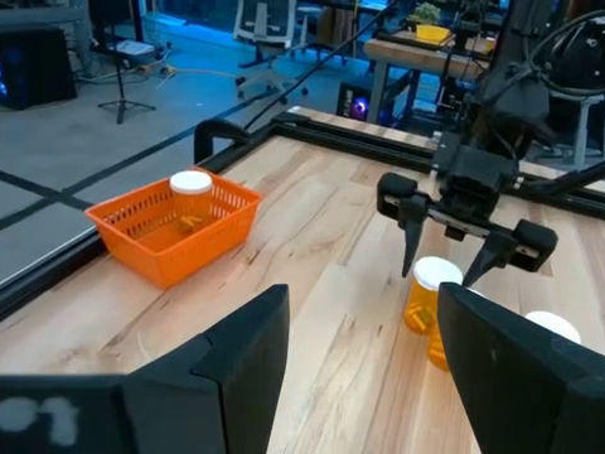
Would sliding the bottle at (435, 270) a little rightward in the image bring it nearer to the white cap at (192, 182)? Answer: No
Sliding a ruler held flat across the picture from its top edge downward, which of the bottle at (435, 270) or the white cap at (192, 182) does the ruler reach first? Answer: The white cap
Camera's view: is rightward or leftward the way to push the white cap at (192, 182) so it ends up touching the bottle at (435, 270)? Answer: Rightward
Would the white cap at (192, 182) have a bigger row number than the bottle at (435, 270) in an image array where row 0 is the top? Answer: No
